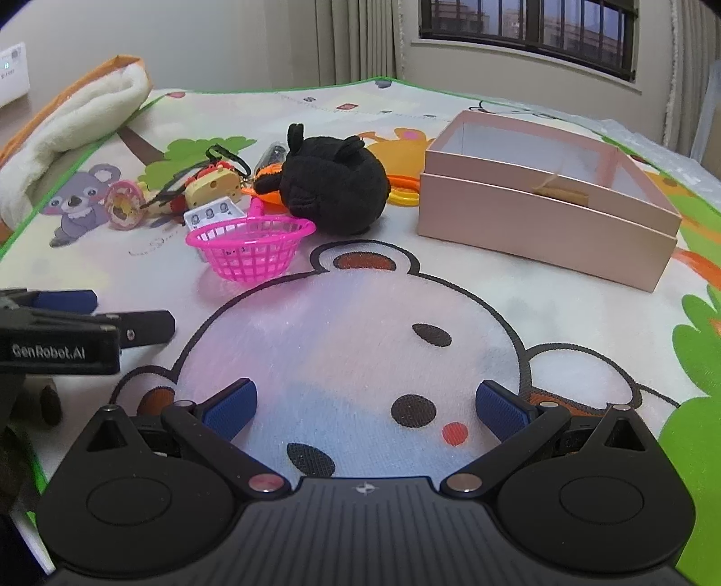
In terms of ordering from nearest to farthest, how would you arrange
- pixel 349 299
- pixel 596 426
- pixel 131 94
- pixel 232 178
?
pixel 596 426, pixel 349 299, pixel 232 178, pixel 131 94

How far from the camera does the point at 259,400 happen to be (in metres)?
0.144

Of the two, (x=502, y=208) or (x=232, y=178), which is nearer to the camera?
(x=502, y=208)

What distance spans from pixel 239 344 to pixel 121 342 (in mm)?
64

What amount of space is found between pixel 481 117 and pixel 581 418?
359mm

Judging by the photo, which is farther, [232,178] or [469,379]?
[232,178]

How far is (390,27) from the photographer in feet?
4.736

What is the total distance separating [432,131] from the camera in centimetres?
47.1

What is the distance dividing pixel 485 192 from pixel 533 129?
20.0 centimetres

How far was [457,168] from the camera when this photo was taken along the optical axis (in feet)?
0.672

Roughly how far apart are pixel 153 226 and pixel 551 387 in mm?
366

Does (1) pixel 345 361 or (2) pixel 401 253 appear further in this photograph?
(2) pixel 401 253

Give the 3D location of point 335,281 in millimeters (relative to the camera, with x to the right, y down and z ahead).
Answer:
(-19, -14, 208)

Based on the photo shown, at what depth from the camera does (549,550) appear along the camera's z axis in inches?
1.38

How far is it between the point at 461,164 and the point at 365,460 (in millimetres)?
184

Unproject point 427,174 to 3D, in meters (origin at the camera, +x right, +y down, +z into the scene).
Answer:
(0.042, -0.089, 0.216)

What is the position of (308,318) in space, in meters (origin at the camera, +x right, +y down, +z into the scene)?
(-0.031, 0.008, 0.184)

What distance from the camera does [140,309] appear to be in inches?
7.64

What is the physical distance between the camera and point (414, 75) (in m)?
1.689

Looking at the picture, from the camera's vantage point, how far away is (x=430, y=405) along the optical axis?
14.0 cm

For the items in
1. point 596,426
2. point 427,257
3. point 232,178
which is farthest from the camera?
point 232,178

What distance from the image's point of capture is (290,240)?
0.184 meters

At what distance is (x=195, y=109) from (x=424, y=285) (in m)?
0.617
